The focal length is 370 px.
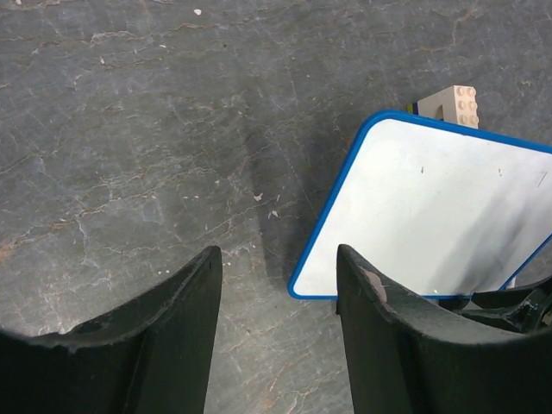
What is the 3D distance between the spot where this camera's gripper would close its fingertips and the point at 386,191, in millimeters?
194

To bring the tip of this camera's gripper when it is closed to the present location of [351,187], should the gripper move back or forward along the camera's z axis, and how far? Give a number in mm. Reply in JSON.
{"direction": "forward", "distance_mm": 155}

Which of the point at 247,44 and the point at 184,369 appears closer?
the point at 184,369

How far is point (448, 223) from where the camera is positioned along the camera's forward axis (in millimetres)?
361

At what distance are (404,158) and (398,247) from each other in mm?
109

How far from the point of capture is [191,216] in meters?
0.37

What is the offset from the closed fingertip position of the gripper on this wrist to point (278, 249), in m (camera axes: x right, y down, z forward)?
(0.002, 0.027, 0.252)

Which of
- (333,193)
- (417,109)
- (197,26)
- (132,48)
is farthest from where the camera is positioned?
(417,109)

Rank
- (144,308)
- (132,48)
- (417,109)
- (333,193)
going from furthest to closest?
1. (417,109)
2. (132,48)
3. (333,193)
4. (144,308)

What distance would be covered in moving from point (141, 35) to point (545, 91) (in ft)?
2.00

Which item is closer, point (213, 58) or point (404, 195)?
point (404, 195)

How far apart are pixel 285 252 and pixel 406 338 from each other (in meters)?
0.34

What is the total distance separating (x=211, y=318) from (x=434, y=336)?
80mm

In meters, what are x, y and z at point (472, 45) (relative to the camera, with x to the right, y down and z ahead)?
(0.285, -0.235, 0.533)

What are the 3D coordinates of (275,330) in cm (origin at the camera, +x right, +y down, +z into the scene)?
(0.0, 13.1, 39.4)

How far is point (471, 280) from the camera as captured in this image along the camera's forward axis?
1.431 ft

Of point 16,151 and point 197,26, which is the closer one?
point 16,151

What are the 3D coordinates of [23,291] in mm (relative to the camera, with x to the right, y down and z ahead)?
(-213, 71, 316)

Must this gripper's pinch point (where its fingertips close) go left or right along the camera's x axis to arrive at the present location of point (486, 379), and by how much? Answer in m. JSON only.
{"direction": "right", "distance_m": 0.025}

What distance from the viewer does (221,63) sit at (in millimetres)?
393

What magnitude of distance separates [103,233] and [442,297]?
386 mm

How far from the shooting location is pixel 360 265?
0.385ft

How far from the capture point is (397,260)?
380mm

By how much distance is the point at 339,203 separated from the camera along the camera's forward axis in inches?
12.29

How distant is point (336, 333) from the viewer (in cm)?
42.0

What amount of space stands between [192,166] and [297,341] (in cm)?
21.6

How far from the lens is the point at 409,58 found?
0.49 meters
